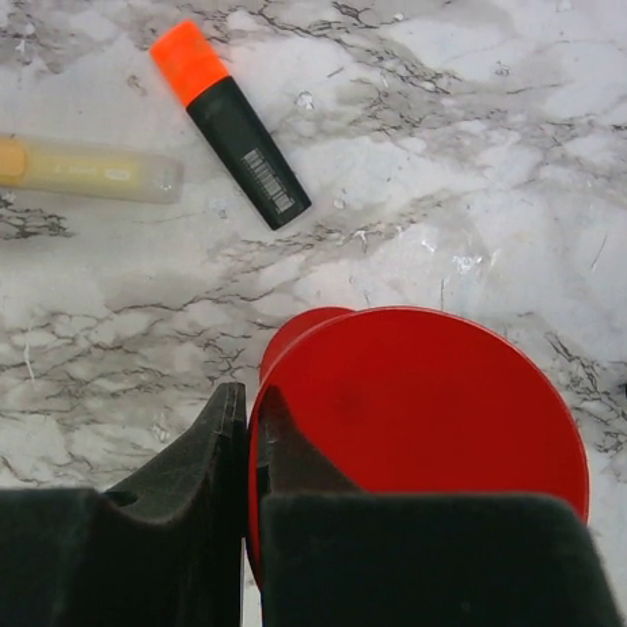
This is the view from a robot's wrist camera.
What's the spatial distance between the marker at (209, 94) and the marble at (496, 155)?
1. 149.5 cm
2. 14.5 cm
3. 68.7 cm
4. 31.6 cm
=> 2
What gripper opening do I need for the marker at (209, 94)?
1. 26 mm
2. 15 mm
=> 1
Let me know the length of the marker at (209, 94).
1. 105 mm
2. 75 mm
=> 1
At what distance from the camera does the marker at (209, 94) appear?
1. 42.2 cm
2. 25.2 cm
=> 2
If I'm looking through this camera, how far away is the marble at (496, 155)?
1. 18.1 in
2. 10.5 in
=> 2
